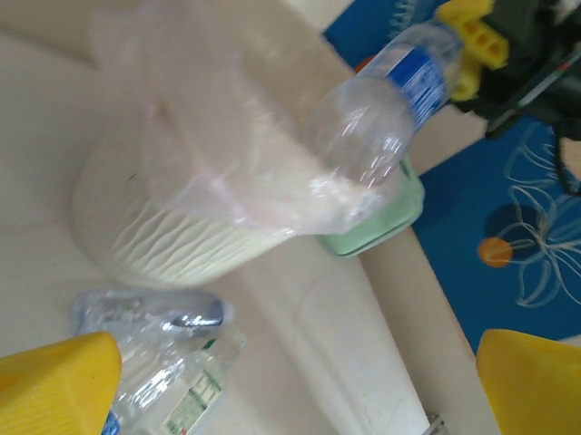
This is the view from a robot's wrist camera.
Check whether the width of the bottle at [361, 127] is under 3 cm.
no
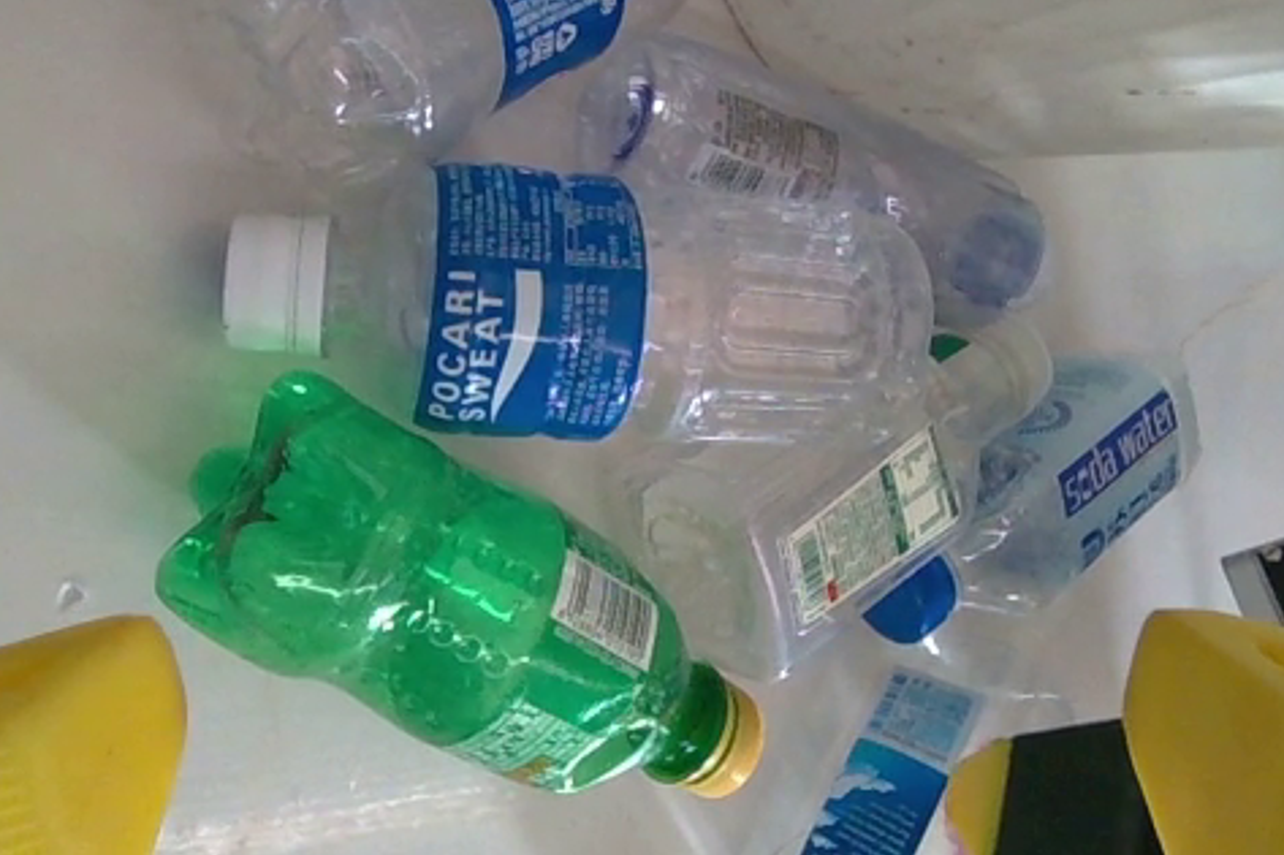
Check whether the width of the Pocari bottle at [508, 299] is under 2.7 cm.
no
